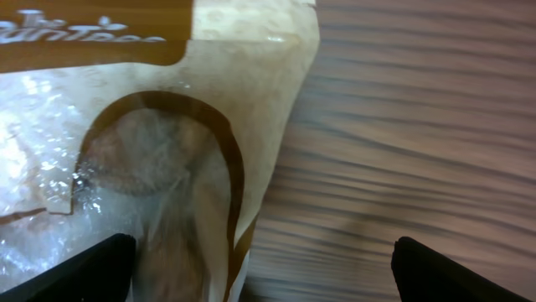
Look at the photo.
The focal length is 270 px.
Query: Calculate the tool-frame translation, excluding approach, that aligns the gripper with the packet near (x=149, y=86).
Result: 4.3 cm left; 5.1 cm up.
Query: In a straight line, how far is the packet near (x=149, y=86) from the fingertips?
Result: About 7.2 cm.
